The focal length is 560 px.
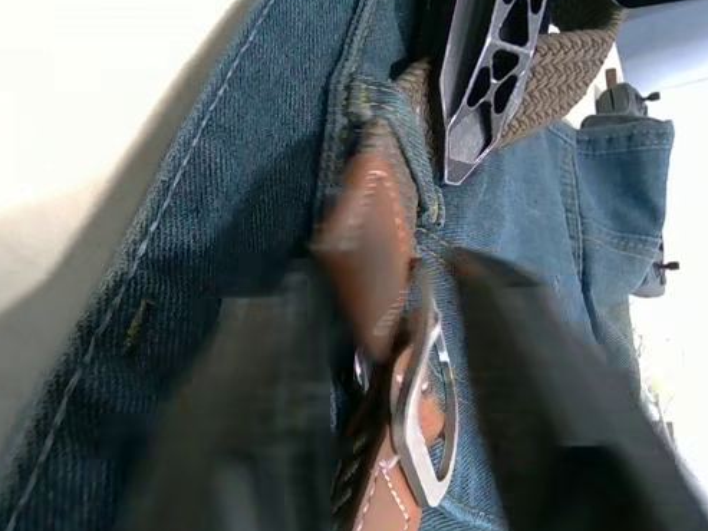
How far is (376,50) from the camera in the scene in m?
0.14

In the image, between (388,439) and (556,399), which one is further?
(388,439)

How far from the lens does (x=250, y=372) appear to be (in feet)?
0.22

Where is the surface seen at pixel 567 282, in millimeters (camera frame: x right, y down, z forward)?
(106, 8, 286)

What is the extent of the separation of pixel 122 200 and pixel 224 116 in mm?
26

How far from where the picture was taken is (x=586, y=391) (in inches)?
2.55

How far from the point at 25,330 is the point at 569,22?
187 mm

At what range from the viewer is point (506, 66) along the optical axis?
0.496ft

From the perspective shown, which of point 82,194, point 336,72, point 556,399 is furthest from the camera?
point 336,72

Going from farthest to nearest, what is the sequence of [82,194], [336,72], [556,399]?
[336,72] > [82,194] > [556,399]

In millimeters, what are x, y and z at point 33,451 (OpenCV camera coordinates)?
(-44, 26, 76)

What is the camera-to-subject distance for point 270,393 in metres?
0.07

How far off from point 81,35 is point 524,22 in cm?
11.1

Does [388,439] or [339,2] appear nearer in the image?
[388,439]

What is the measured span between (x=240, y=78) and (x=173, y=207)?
3.2 centimetres

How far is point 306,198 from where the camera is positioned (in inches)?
4.61

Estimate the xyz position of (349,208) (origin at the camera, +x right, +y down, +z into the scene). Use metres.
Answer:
(-0.001, -0.010, 0.095)

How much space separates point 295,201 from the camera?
0.378ft

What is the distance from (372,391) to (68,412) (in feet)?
0.16

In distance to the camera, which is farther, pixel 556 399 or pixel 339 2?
pixel 339 2

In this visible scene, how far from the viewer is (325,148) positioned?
0.398 feet

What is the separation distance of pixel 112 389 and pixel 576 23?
182mm

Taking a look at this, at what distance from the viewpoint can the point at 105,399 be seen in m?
0.08
